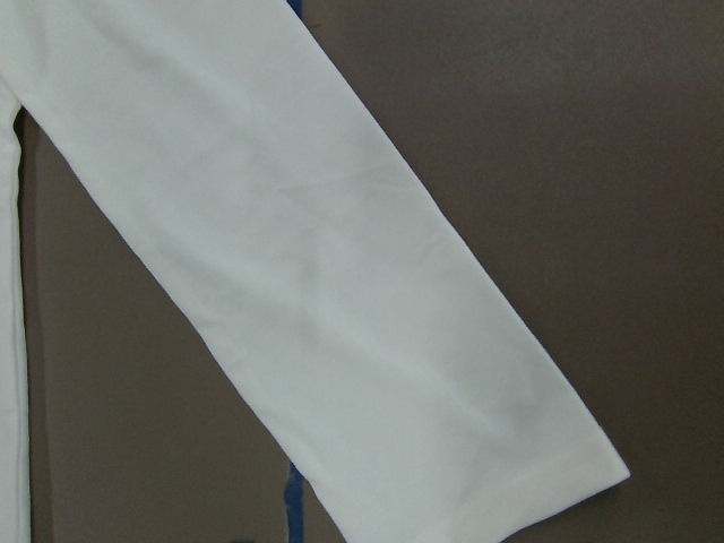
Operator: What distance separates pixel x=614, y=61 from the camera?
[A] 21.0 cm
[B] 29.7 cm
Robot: A
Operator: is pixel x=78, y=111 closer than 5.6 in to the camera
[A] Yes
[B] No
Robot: B
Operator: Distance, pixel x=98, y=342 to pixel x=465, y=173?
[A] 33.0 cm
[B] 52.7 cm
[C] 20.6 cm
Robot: C
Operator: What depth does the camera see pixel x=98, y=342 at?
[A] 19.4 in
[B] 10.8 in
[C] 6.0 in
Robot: B
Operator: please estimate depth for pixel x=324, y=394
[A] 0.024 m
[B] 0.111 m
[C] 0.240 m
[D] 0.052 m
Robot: C
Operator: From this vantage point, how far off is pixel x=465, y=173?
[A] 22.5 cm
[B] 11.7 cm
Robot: A
